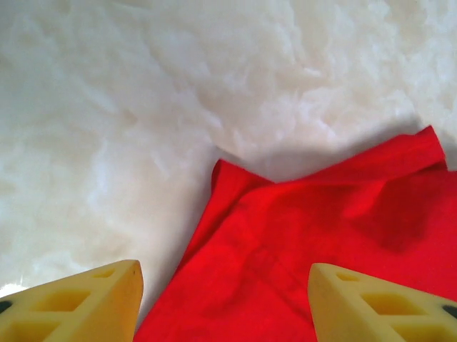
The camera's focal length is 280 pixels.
How big is the sideways gap from the hand to the cloth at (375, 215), and which way? No need to be exact. Spell it out.
One hundred eight millimetres right.
How far forward of the tool tip is the cloth, along the tool axis? No need to be exact. Spell it out.
One hundred millimetres.
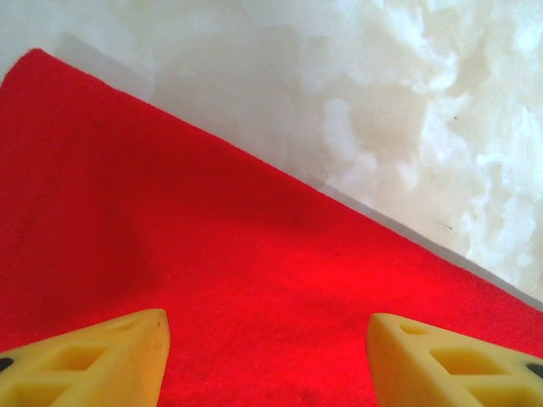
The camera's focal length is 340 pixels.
How big is the sideways gap from the hand to the red cloth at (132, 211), and which way? No need to be exact. Spell it out.
Forty-three millimetres left.
How far forward of the tool tip is the red cloth, along the tool axis? No need to be exact. Spell it out.
Twenty-four millimetres.
